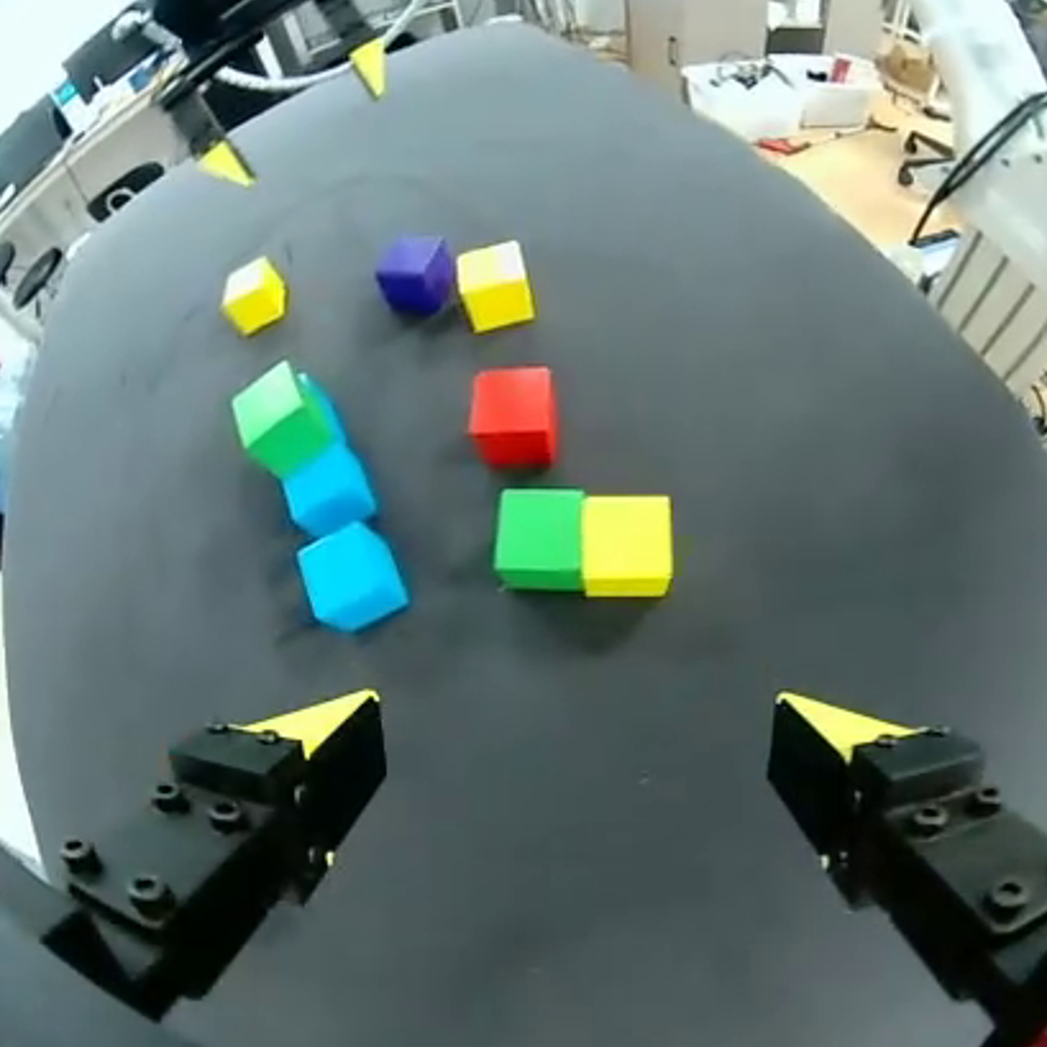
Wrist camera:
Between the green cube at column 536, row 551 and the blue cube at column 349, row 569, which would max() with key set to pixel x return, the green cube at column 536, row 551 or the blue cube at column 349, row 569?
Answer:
The green cube
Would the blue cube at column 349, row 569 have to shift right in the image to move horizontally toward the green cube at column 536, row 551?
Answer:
Yes
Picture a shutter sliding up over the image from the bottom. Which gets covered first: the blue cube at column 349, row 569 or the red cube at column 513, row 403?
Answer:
The blue cube
